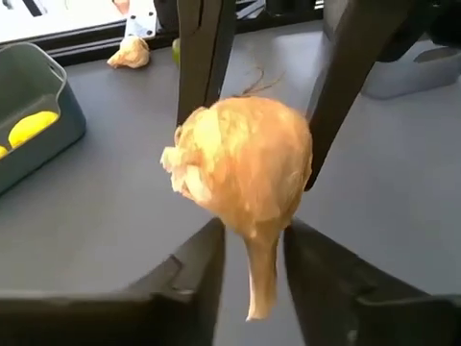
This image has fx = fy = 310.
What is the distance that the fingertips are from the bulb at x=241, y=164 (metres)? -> 0.038
